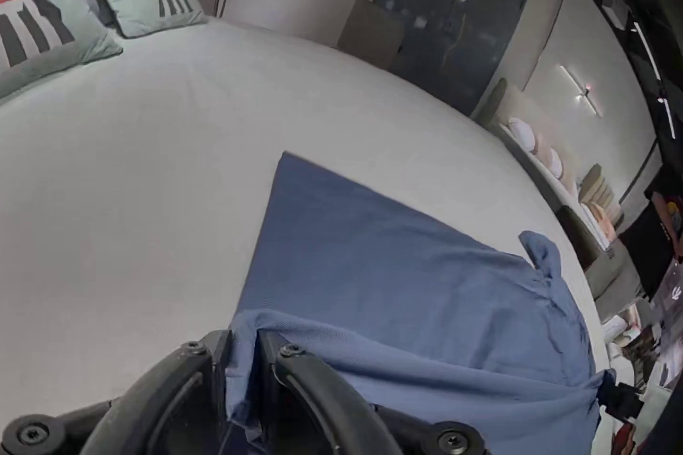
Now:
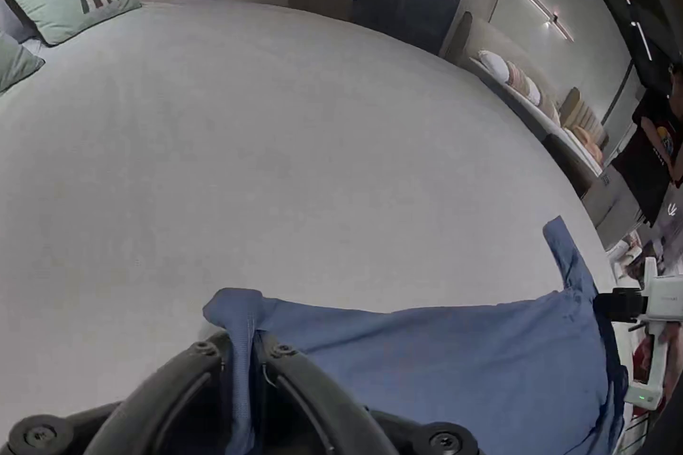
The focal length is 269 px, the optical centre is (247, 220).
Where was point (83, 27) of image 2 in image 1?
[156, 29]
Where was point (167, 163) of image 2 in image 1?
[231, 150]
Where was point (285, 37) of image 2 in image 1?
[331, 76]
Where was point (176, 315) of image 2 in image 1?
[228, 250]
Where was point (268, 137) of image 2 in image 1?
[309, 150]
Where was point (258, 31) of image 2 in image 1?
[309, 67]
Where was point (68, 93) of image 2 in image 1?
[146, 81]
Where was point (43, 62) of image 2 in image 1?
[121, 50]
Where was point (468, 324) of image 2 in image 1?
[452, 316]
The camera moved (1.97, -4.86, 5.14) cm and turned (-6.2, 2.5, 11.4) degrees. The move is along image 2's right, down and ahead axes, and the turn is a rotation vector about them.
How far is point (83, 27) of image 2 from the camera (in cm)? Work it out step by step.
In image 1: (156, 29)
Lens distortion: too large to triangulate
Depth ≈ 46.5 cm
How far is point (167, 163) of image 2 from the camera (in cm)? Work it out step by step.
In image 1: (231, 150)
Lens distortion: small
With the camera's turn undone = (231, 150) rotated by (6.2, -2.5, -11.4) degrees = (201, 124)
Parallax in y = 124 − 163 = -39 px
Pixels from centre = 124 − 220 = -96 px
Depth = (focal length × move down − pixels from centre × move ahead) / parallax = (269 × (-4.86) − (-96) × 5.14) / (-39) = (-1307.34 − (-493.44)) / (-39) = -813.9 / (-39) = 20.9 cm
